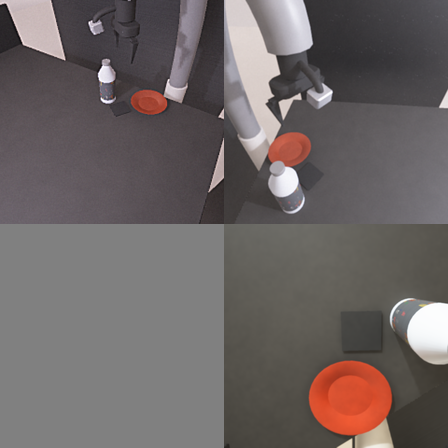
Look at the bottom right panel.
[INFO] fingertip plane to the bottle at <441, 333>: 9.9cm
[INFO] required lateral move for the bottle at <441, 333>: right
